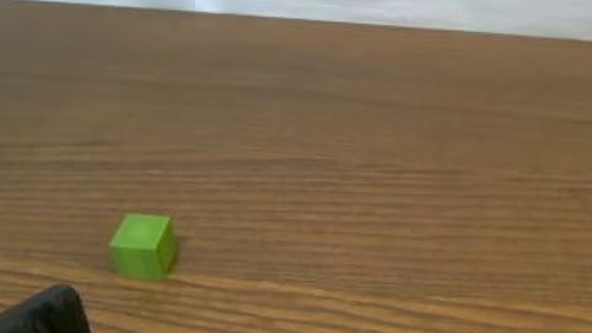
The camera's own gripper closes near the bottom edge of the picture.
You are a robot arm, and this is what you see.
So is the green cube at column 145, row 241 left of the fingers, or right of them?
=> left
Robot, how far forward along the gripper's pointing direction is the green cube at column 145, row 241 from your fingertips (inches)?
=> 6.9 in
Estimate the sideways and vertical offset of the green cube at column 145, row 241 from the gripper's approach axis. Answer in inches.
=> 4.8 in to the left, 4.7 in down
